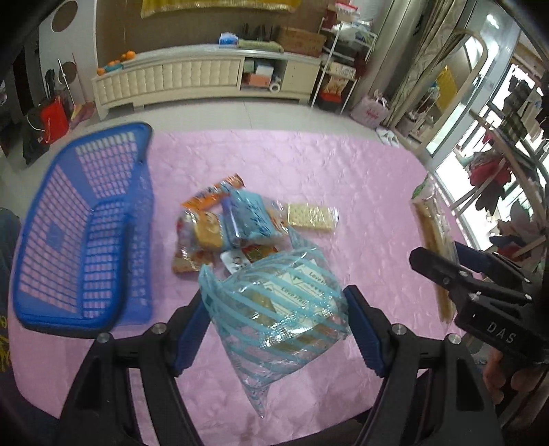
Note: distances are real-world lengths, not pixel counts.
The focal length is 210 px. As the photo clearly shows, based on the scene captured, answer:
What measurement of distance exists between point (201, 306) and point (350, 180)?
1.301ft

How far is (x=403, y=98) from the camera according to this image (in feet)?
4.362

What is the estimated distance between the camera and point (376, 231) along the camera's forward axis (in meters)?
0.352

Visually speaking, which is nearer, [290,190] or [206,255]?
[206,255]

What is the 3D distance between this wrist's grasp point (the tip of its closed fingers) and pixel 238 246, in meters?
0.149

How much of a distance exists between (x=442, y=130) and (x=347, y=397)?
1.971 meters

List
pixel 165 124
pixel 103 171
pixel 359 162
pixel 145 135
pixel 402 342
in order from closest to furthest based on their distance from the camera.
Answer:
pixel 402 342
pixel 145 135
pixel 103 171
pixel 359 162
pixel 165 124

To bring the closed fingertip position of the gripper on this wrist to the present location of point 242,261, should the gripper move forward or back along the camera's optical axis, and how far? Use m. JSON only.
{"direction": "forward", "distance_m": 0.137}

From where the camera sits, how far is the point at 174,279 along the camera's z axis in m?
0.238

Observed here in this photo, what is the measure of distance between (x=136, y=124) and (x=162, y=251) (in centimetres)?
17.7

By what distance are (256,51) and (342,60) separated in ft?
2.056

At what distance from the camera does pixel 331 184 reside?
0.391 meters

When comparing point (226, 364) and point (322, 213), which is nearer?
point (226, 364)

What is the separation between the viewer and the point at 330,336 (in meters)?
0.094

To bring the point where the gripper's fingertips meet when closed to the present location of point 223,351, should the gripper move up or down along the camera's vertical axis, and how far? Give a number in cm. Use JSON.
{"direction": "down", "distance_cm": 10.3}

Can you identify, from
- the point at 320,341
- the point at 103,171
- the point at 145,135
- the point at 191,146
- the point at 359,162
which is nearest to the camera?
the point at 320,341

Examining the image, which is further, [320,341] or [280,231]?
[280,231]

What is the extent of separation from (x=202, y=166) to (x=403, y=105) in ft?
6.330

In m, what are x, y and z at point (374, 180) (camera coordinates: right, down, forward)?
(0.219, -0.114, 0.433)

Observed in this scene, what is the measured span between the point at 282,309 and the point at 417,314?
0.316 metres

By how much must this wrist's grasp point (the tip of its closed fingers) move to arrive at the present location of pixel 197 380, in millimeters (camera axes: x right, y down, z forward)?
(-90, 135, 49)

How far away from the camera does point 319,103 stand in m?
1.440

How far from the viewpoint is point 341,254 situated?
311 millimetres

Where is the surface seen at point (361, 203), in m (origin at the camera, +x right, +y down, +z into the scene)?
(0.161, -0.051, 0.381)

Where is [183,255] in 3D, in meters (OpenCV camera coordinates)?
(-0.120, 0.032, 0.248)

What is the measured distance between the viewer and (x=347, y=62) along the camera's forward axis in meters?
1.124

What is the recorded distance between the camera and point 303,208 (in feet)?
1.105
